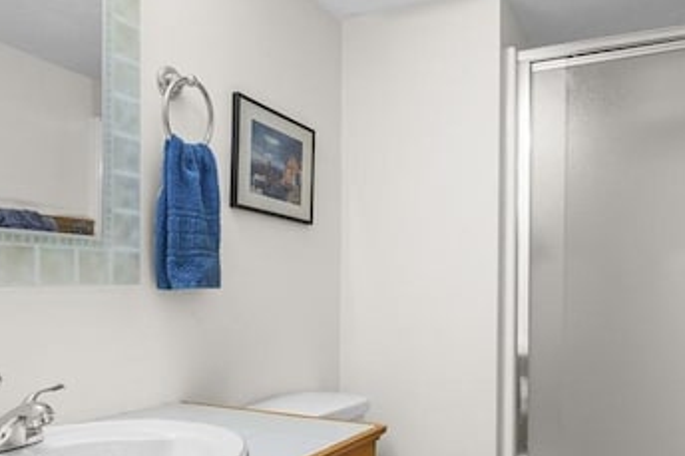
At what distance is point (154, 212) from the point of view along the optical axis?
5.02ft

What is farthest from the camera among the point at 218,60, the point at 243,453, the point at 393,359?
the point at 393,359

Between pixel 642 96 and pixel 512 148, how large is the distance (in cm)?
44

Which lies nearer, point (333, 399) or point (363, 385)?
point (333, 399)

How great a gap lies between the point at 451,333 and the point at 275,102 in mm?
975

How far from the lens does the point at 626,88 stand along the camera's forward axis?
1.99 meters

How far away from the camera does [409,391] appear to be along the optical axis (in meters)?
2.12

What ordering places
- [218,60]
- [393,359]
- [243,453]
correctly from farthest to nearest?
[393,359] → [218,60] → [243,453]

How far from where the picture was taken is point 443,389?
205 cm

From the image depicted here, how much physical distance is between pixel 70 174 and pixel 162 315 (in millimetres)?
403

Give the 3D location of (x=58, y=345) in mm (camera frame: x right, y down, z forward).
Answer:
(-590, 251, 1279)

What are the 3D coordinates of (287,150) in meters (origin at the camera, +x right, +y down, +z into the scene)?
(-0.17, -0.25, 2.02)

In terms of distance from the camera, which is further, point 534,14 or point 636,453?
point 534,14

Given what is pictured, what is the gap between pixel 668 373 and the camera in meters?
1.82

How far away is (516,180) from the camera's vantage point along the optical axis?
6.94 feet

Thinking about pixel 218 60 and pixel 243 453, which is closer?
pixel 243 453

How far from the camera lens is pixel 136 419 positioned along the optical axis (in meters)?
1.28

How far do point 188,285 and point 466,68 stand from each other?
1.25 metres

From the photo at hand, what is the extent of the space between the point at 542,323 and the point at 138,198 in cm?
136

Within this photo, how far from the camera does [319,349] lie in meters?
2.15

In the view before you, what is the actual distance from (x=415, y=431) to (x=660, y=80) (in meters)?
1.44

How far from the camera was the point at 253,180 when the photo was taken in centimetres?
187

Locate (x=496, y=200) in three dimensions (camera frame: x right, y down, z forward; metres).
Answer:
(0.53, -0.09, 2.03)
